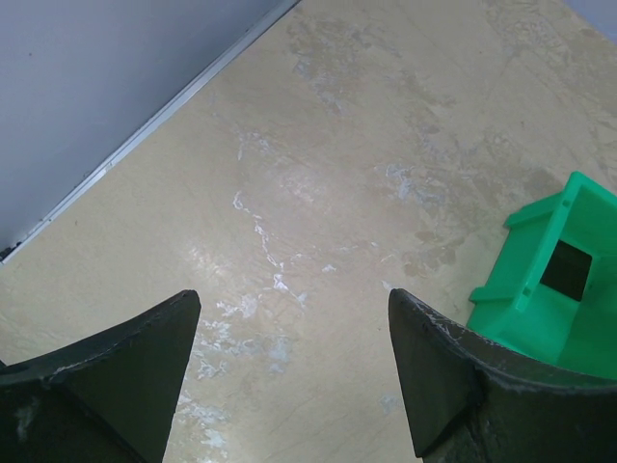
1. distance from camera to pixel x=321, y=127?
Approximately 38.9 cm.
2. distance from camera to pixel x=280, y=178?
Approximately 37.1 cm.
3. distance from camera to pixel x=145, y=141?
Approximately 36.0 cm.
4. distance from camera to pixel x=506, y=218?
Approximately 39.7 cm.
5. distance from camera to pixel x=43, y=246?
Approximately 32.8 cm.
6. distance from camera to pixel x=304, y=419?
Approximately 32.8 cm.
